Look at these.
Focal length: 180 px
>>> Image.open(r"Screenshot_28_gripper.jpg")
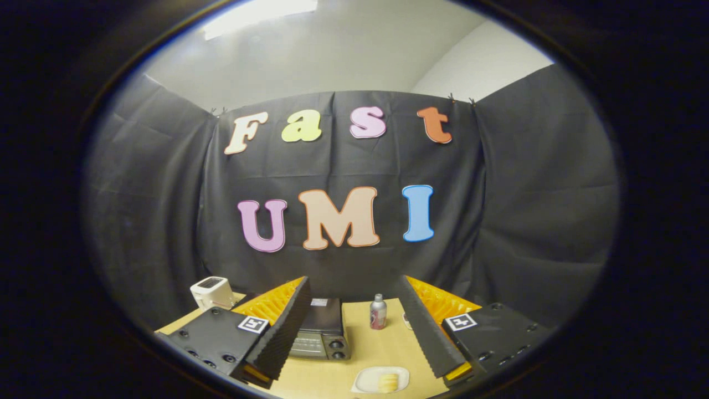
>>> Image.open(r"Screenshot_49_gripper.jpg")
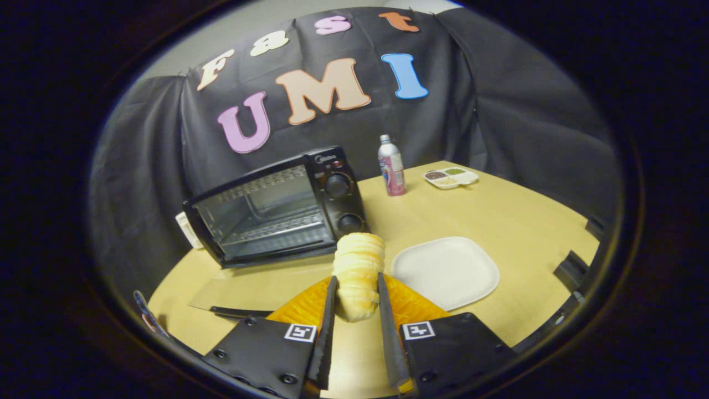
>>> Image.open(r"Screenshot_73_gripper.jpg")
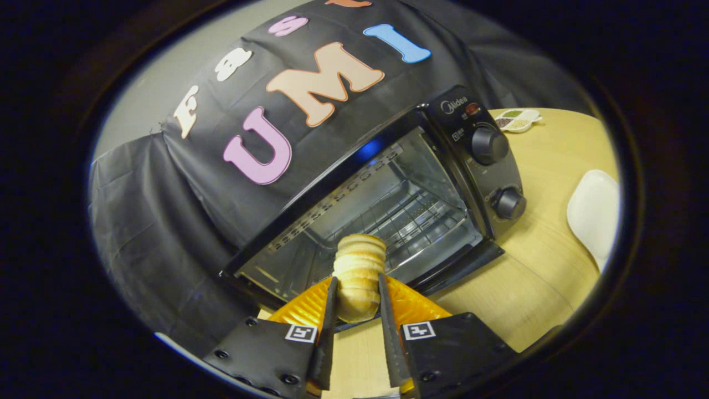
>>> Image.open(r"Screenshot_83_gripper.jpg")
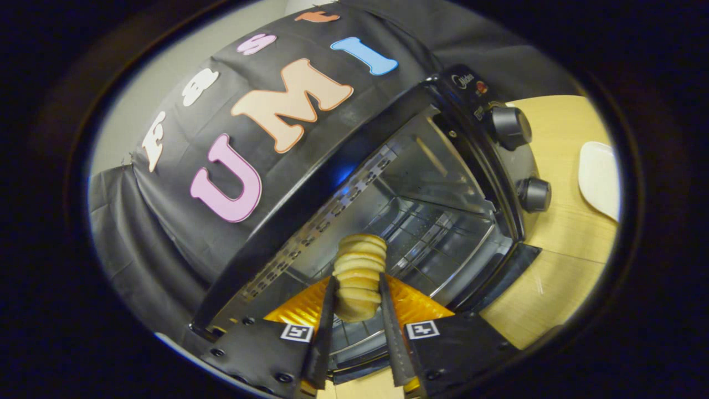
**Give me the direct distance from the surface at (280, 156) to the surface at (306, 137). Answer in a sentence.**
It comes to 4.2 inches.

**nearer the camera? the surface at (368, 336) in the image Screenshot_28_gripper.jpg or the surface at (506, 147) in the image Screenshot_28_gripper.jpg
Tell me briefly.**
The surface at (368, 336) in the image Screenshot_28_gripper.jpg, I think.

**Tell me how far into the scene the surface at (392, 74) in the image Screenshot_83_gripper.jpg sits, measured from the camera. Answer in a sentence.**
The surface at (392, 74) in the image Screenshot_83_gripper.jpg sits about 19.6 inches away.

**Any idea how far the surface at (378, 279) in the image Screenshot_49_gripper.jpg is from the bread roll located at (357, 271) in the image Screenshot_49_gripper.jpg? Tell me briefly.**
Around 0.7 inches.

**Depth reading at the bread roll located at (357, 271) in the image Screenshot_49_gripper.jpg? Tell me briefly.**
5.2 inches from the camera.

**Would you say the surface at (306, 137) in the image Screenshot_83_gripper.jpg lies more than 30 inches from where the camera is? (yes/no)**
no

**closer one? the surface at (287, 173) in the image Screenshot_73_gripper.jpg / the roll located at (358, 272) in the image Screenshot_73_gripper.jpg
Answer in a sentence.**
The closer one is the roll located at (358, 272) in the image Screenshot_73_gripper.jpg.

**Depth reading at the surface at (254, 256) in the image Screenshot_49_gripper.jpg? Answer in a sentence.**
It's about 12.5 inches away.

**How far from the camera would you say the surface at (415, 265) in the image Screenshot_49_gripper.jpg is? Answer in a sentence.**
I'd say 10.2 inches.

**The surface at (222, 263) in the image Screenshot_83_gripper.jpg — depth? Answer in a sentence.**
I'd say 22.4 inches.

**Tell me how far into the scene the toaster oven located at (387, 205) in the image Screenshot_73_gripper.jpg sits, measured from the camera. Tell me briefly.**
Maybe 14.3 inches.

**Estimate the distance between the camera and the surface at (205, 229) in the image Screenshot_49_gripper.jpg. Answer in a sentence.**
It's 10.6 inches away.

